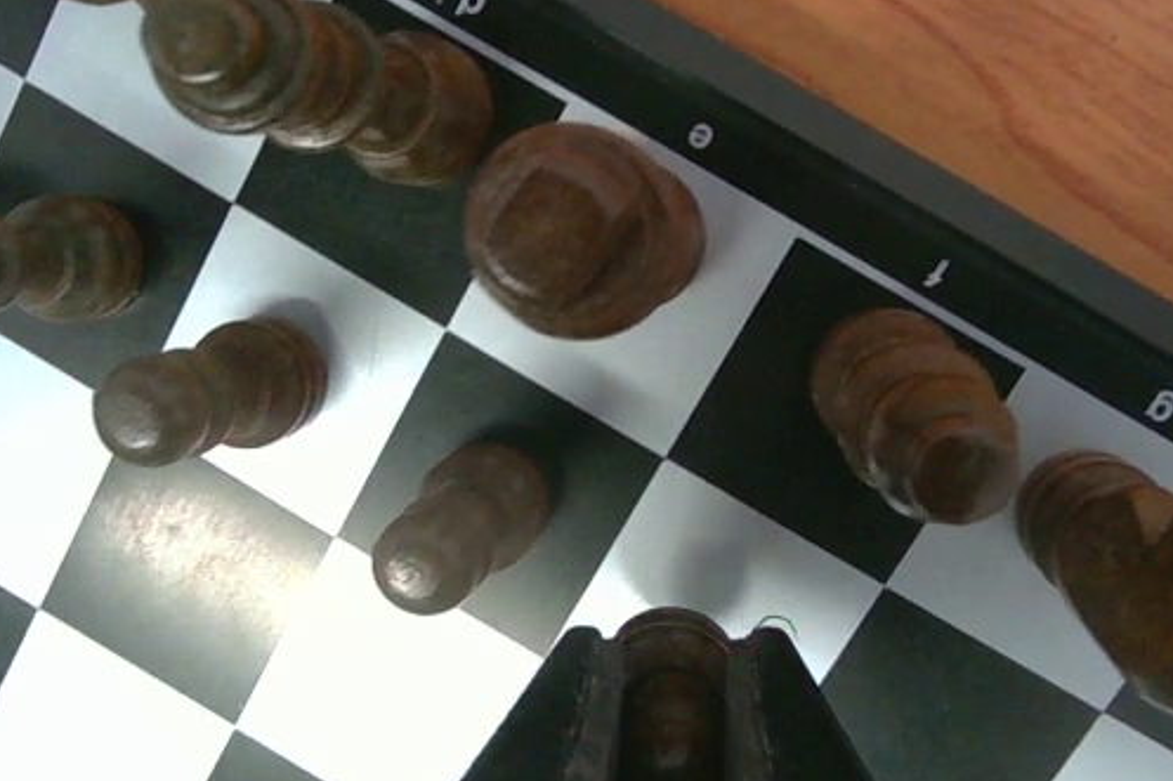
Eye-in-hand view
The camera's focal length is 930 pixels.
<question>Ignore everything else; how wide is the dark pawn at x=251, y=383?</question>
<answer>1.1 cm</answer>
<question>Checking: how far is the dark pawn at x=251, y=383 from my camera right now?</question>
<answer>10.5 cm</answer>
